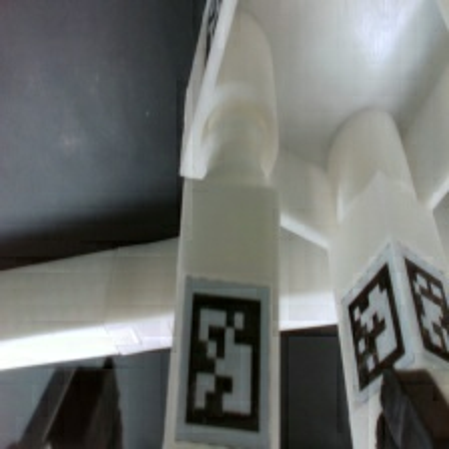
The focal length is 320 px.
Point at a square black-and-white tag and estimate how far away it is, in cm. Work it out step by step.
Position in the image: (223, 381)
Edge pixels: (180, 361), (268, 365)
Span in the image = √((268 − 180)² + (365 − 361)²) = 88 px
Physical span ≈ 2.4 cm
Depth = focal length × physical span / span in the image = 320 × 2.4 / 88 = 8.7 cm
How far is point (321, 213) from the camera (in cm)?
14.6
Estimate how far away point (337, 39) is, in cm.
12.9
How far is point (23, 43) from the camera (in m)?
0.134
